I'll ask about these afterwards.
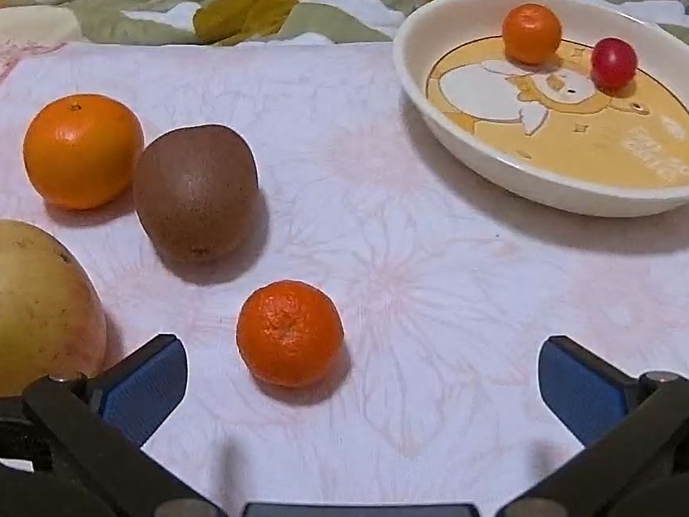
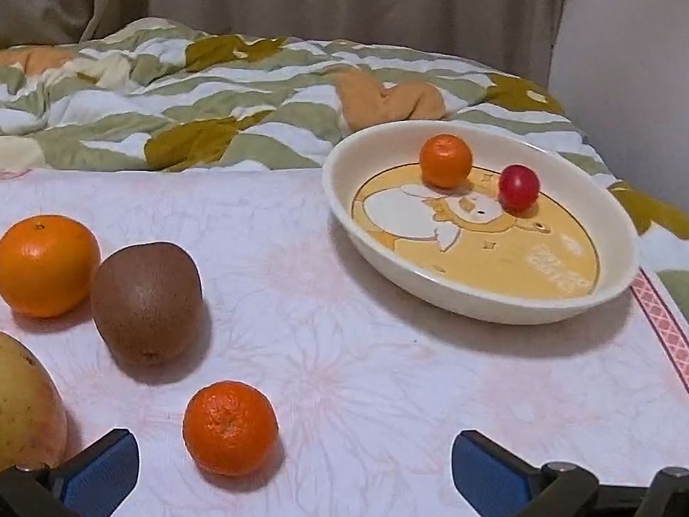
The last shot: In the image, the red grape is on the right.
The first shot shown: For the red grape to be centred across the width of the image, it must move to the left.
